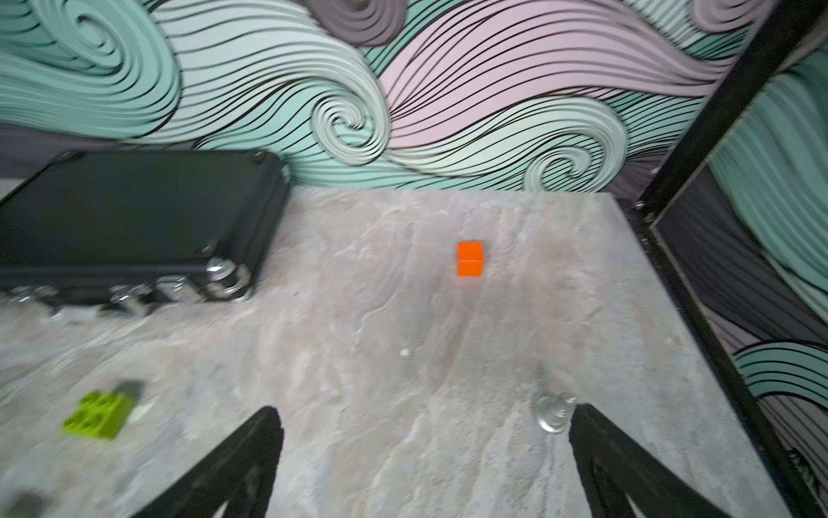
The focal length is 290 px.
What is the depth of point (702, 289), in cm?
39.1
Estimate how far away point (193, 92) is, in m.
0.39
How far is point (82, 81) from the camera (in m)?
0.38
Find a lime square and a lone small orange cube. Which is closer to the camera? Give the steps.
Lime square: at (99, 413), depth ≈ 24.8 cm
Lone small orange cube: at (468, 259), depth ≈ 34.8 cm
Compare the depths: 24.8 < 34.8
Closer to the camera: lime square
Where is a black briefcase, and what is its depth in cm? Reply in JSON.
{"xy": [135, 215], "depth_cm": 32.5}
